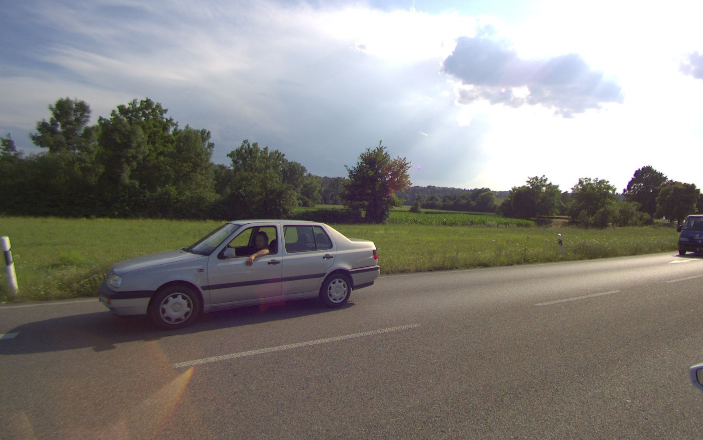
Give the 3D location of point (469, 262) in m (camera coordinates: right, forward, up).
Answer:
(4.02, 12.31, -1.38)

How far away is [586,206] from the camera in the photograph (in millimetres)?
72553

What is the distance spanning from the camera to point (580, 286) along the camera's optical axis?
8268 mm

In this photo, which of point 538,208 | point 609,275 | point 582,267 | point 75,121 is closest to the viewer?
point 609,275

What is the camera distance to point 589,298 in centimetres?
708

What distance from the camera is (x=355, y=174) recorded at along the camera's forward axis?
1724 inches

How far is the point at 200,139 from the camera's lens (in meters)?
42.2

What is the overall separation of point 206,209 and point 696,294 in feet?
122

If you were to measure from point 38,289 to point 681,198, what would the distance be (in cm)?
9811

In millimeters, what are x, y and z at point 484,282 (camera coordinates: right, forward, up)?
(3202, 8693, -1434)

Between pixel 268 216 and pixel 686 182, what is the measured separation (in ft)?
272

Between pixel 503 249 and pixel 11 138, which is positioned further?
pixel 11 138

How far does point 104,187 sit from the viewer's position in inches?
1394

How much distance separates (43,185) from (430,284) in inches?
1560

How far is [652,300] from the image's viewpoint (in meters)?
7.02

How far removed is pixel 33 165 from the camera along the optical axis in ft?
104

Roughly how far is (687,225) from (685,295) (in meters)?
16.5

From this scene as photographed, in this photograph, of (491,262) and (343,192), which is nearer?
(491,262)

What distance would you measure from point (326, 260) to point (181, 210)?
114 feet

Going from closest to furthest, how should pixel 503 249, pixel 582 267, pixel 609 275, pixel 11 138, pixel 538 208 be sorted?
pixel 609 275, pixel 582 267, pixel 503 249, pixel 11 138, pixel 538 208

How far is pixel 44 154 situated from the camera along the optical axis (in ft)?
113

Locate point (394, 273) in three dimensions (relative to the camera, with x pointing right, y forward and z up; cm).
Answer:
(81, 684, -96)

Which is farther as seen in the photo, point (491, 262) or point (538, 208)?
point (538, 208)
